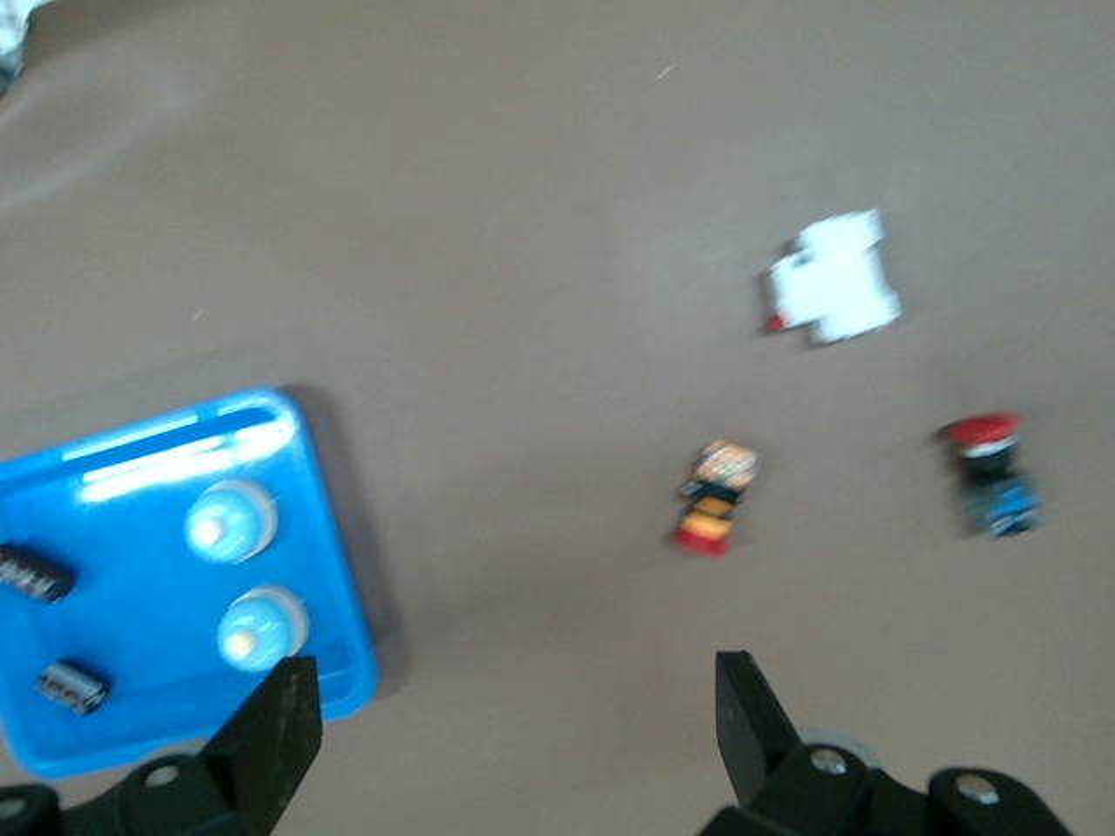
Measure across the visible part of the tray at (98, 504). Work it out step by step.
Actual size ≈ 25.4 cm
Opposite edges: (114, 432), (201, 735)
Size in pixels = sqrt((201 - 114)^2 + (735 - 432)^2) = 315 px
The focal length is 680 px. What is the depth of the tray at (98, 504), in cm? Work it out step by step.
Distance from the camera = focal length * actual size / size in pixels = 680 * 25.4 / 315 = 54.8 cm
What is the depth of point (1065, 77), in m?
0.45
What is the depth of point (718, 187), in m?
0.48
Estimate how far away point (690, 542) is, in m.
0.48
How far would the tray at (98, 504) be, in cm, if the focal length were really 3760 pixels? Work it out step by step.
Distance from the camera = focal length * actual size / size in pixels = 3760 * 25.4 / 315 = 303.2 cm
